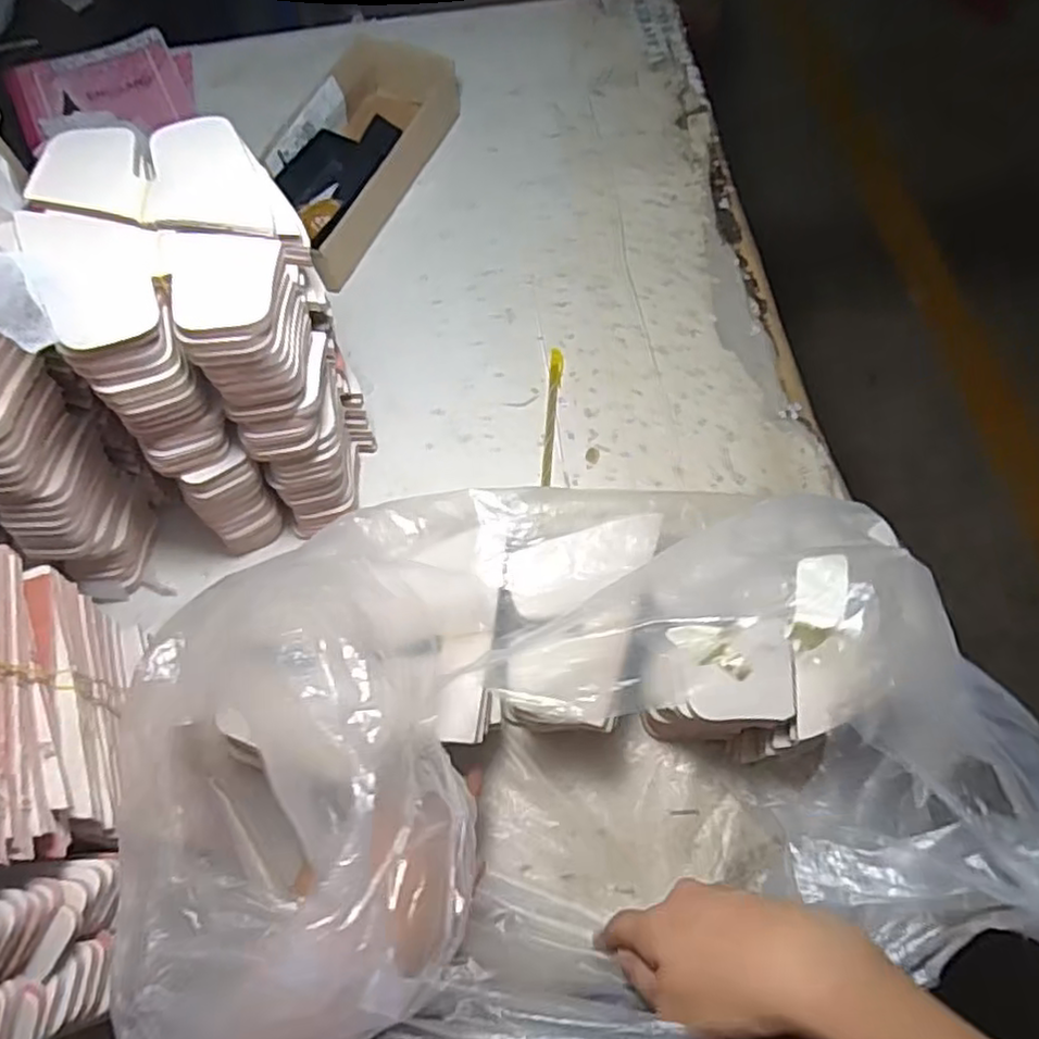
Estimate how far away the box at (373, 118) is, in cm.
74.6
